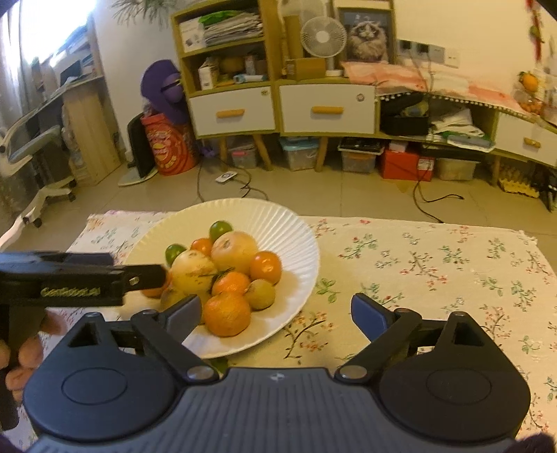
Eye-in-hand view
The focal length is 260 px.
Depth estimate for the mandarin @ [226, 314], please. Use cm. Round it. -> 19 cm
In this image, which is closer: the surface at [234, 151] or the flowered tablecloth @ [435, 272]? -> the flowered tablecloth @ [435, 272]
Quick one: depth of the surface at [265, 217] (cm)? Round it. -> 30 cm
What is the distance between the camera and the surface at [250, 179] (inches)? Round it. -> 43 in
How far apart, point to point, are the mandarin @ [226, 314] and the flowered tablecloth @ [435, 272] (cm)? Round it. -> 22 cm
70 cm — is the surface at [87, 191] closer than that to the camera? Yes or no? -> no
